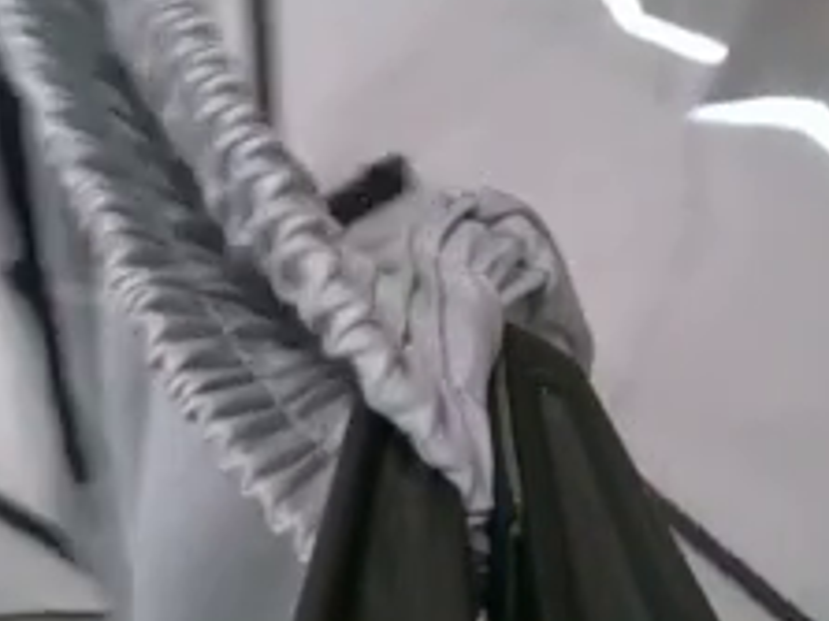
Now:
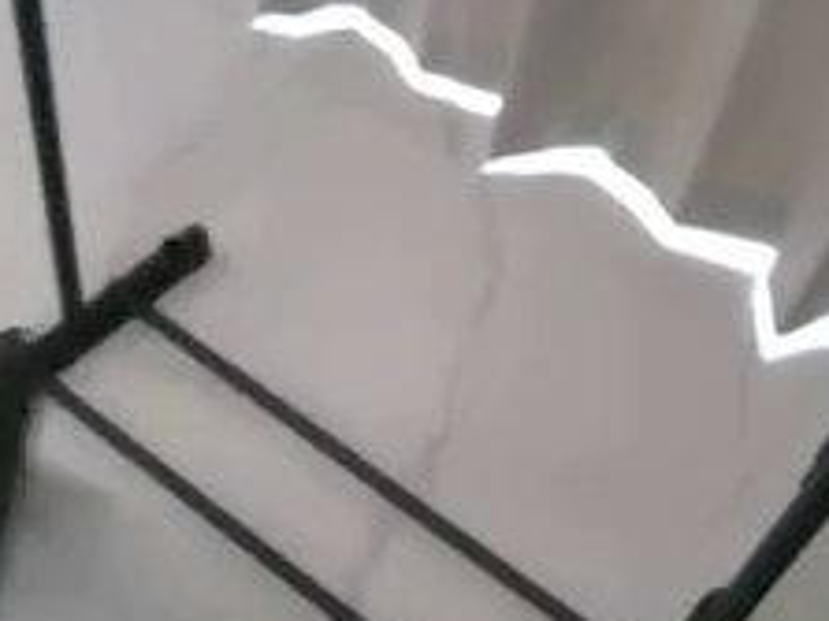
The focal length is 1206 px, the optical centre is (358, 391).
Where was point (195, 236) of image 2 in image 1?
[395, 164]
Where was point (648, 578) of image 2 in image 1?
[827, 545]
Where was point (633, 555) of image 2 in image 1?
[816, 521]
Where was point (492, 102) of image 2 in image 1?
[709, 47]
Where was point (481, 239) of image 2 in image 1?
[686, 188]
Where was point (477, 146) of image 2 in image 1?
[689, 92]
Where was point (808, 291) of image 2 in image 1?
out of view
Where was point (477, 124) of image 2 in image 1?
[691, 69]
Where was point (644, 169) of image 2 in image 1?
out of view
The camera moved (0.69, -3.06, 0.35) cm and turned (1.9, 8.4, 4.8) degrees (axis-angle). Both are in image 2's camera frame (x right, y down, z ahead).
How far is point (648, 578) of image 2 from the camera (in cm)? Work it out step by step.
Match in image 1: (827, 545)
Lens distortion: small
With the camera's turn undone = (827, 545) rotated by (-1.9, -8.4, -4.8) degrees = (647, 547)
Shift in y = 547 - 578 = -31 px
Pixels from centre = 547 - 391 = 156 px
Depth = (focal length · move down - pixels from centre · move ahead) / shift = (1206 · (-3.06) - 156 · 0.35) / (-31) = (-3690.36 - 54.6) / (-31) = -3744.96 / (-31) = 120.8 cm
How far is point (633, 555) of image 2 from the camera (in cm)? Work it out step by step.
Match in image 1: (816, 521)
Lens distortion: small
With the camera's turn undone = (816, 521) rotated by (-1.9, -8.4, -4.8) degrees = (635, 525)
Shift in y = 525 - 555 = -30 px
Pixels from centre = 525 - 391 = 134 px
Depth = (focal length · move down - pixels from centre · move ahead) / shift = (1206 · (-3.06) - 134 · 0.35) / (-30) = (-3690.36 - 46.9) / (-30) = -3737.26 / (-30) = 124.6 cm
